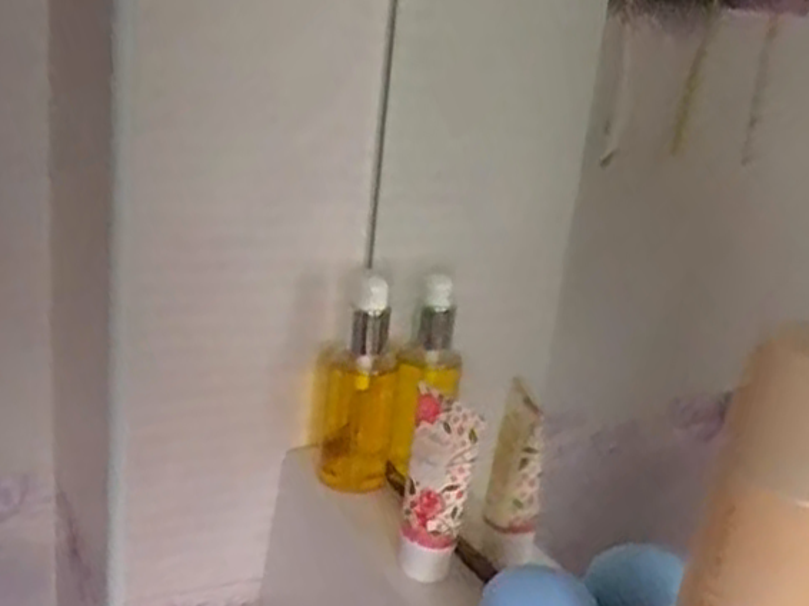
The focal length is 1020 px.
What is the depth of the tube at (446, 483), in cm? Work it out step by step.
Edge pixels: (453, 400), (422, 583)
Real span ≈ 10.3 cm
Span in the image = sqrt((453 - 422)^2 + (583 - 400)^2) = 186 px
Depth = focal length * real span / span in the image = 1020 * 10.3 / 186 = 56.5 cm
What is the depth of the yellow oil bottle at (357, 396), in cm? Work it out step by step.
Edge pixels: (368, 271), (348, 492)
Real span ≈ 14.4 cm
Span in the image = sqrt((368 - 348)^2 + (492 - 271)^2) = 222 px
Depth = focal length * real span / span in the image = 1020 * 14.4 / 222 = 66.2 cm
